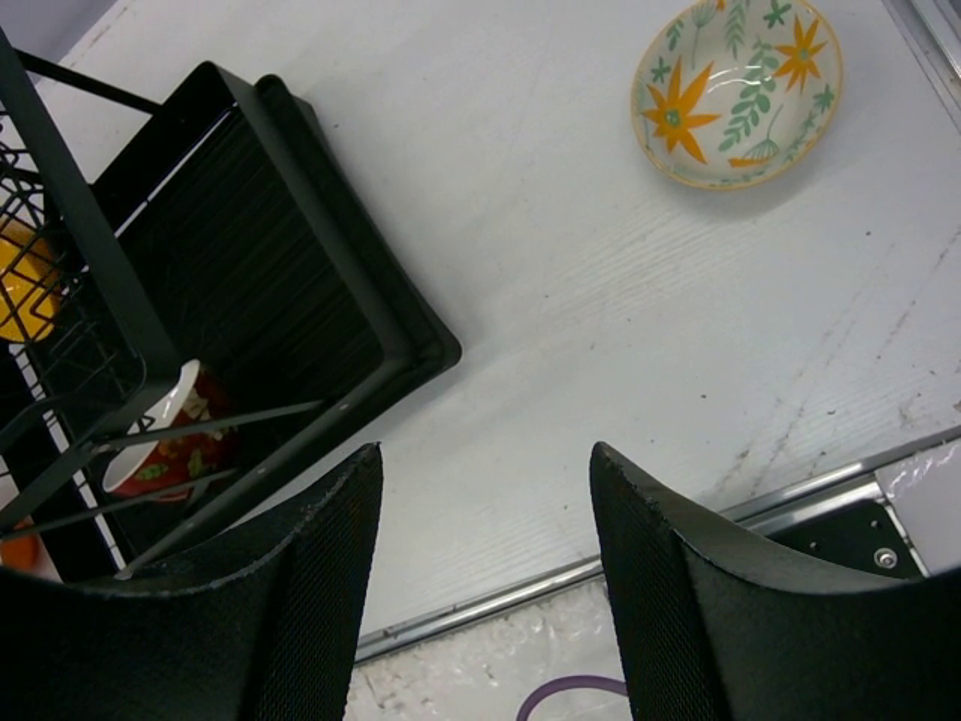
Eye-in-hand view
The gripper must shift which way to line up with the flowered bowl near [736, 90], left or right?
Easy: right.

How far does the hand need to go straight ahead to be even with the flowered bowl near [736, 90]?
Still 31.6 cm.

